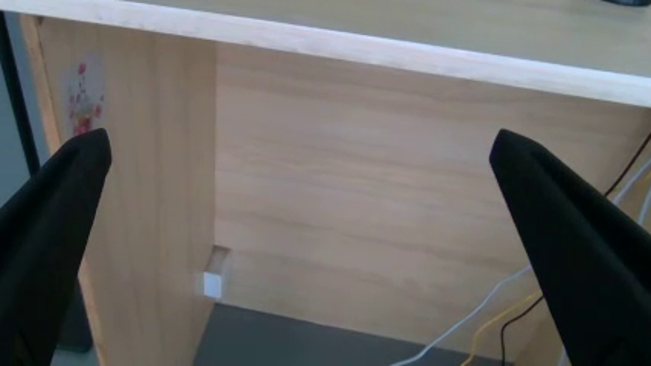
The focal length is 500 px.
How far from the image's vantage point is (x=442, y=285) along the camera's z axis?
1.02 metres

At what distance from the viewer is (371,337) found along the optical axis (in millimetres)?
1110

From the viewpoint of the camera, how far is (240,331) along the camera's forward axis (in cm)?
107.3

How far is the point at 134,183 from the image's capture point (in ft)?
1.68

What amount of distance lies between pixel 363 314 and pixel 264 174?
42.2 centimetres

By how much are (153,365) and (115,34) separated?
51.0cm

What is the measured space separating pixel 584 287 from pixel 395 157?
74.3 cm

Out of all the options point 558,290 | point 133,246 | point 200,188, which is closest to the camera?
point 558,290

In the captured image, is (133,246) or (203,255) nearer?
(133,246)

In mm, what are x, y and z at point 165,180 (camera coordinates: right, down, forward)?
(-207, -2, 611)

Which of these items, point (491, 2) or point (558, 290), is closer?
point (558, 290)

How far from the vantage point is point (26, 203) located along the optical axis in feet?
0.30

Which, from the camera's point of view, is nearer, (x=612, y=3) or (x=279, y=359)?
(x=612, y=3)

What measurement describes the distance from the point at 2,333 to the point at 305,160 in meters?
0.78

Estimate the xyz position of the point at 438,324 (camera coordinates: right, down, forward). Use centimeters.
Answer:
(23.5, 30.1, 109.6)

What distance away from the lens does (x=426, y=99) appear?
0.77m

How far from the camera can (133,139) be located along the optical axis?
48.6 cm

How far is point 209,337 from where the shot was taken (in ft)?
3.46

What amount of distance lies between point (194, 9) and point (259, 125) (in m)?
0.52

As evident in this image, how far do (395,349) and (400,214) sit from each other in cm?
35.7

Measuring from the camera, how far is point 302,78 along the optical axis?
2.472ft

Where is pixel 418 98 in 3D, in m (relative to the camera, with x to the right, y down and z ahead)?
(0.138, -0.129, 0.766)

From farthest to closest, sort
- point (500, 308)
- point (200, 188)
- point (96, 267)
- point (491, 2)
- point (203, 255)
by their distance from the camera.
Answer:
point (500, 308) → point (203, 255) → point (200, 188) → point (96, 267) → point (491, 2)
